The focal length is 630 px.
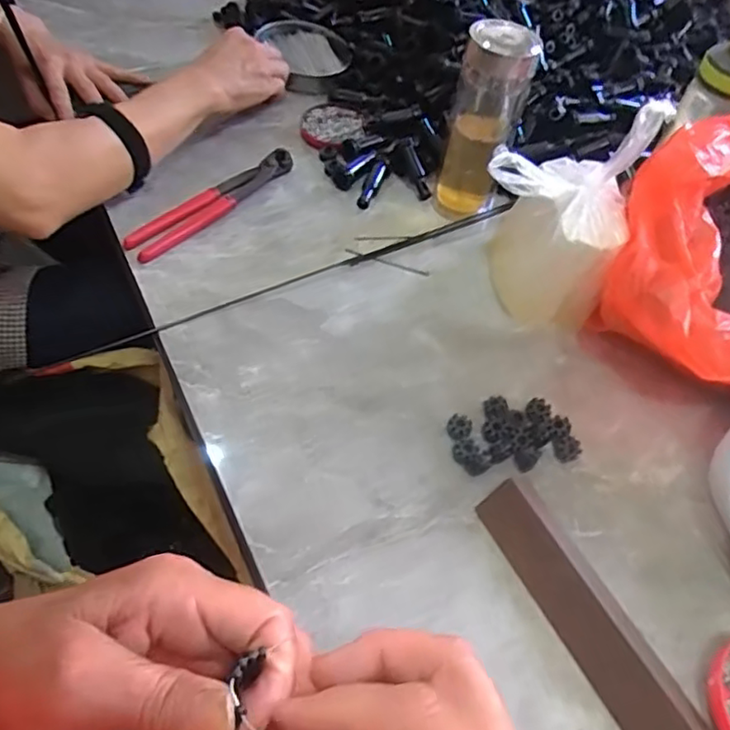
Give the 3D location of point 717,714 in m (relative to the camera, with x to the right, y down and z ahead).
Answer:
(0.213, 0.212, 0.379)

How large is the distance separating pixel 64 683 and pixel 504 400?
1.214 ft

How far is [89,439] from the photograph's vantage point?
737mm

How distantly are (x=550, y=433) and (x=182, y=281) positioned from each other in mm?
345

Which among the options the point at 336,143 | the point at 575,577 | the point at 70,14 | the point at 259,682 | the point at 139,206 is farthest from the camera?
the point at 70,14

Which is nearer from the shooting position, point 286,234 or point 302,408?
point 302,408

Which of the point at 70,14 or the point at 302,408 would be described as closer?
the point at 302,408

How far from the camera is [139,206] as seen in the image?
61.6 cm

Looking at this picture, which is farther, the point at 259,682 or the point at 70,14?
the point at 70,14

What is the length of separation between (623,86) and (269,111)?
1.380ft

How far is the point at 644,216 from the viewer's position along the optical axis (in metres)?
0.505

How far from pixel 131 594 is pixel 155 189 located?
495 millimetres

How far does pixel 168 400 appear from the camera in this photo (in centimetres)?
67.2

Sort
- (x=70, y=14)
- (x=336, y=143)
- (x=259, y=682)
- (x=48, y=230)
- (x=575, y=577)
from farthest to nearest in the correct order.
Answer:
(x=70, y=14), (x=336, y=143), (x=48, y=230), (x=575, y=577), (x=259, y=682)

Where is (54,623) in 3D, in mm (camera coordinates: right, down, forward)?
(-108, 90, 218)

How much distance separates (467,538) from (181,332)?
28.6cm

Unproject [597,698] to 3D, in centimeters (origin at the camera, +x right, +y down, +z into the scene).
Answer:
(14.4, 20.6, 38.8)

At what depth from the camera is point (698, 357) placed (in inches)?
18.69

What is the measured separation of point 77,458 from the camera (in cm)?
75.4

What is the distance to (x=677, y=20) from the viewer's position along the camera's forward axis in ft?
2.795

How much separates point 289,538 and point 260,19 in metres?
0.687

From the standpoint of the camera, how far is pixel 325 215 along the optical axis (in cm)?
64.1

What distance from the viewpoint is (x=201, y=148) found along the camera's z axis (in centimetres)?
67.4
